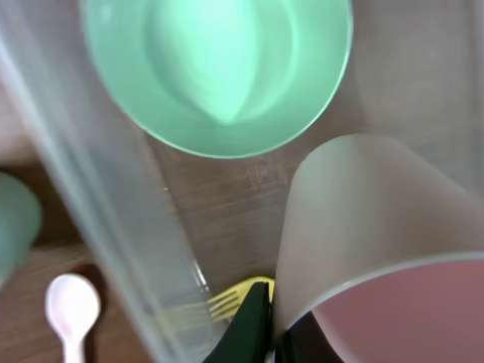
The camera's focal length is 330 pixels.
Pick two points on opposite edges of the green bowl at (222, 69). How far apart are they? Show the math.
True size ≈ 11.1 cm
Edge pixels: (102, 79), (340, 79)
Size in pixels = 340 − 102 = 238 px
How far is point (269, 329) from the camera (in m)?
0.075
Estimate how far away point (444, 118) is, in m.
0.251
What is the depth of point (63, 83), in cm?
19.0
